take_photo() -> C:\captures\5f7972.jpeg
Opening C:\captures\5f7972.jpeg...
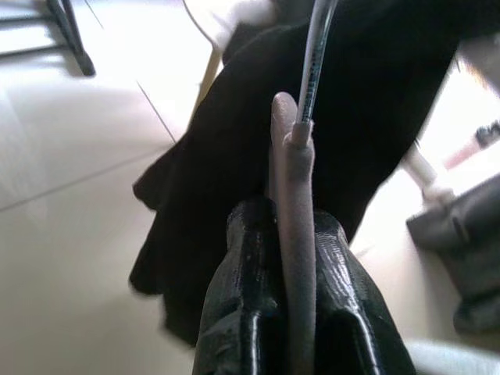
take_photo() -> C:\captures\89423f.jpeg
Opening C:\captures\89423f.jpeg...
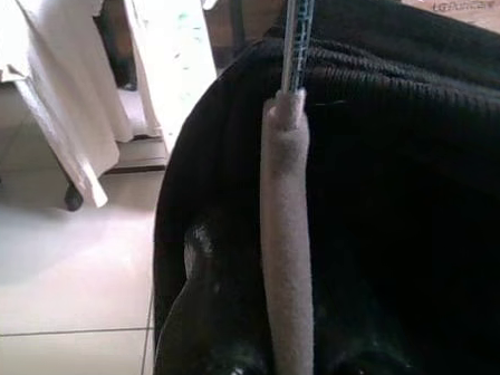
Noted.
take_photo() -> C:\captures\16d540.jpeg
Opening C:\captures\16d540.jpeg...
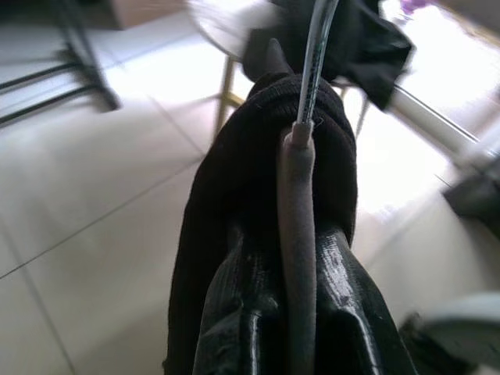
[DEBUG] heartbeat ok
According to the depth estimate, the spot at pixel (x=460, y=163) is 108cm from the camera.
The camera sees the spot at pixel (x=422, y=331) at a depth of 40cm.
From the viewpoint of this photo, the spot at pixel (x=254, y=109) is 8cm away.
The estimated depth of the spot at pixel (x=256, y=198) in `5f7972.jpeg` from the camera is 8cm.
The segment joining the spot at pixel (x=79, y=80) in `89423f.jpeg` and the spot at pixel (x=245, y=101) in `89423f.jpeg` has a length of 94cm.
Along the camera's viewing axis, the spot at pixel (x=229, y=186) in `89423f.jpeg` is 9cm out.
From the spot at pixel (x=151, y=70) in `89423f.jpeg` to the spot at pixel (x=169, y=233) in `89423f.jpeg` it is 68cm.
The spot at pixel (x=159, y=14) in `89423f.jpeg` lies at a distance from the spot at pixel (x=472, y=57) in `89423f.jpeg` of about 74cm.
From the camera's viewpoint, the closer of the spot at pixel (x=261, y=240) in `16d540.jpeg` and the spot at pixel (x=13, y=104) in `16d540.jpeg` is the spot at pixel (x=261, y=240) in `16d540.jpeg`.
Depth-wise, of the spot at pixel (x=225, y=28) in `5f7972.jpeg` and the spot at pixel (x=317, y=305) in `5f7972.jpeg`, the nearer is the spot at pixel (x=317, y=305) in `5f7972.jpeg`.
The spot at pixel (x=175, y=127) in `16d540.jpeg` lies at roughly 103cm from the camera.
